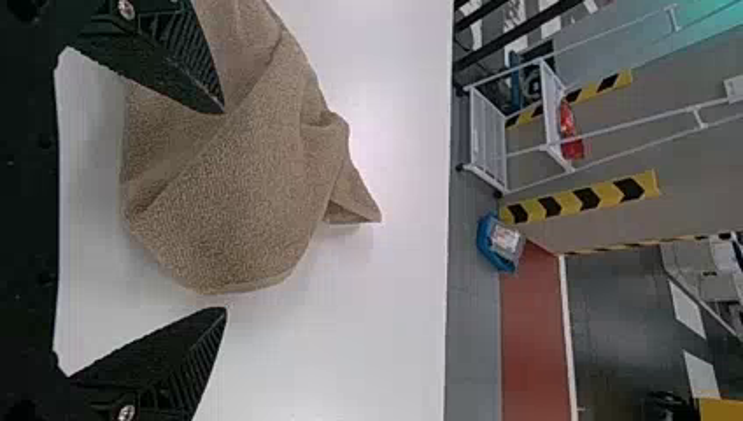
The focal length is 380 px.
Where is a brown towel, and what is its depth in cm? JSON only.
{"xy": [235, 178], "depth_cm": 24.7}
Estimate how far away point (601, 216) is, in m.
2.07
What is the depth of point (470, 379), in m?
1.77
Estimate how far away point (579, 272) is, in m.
3.03
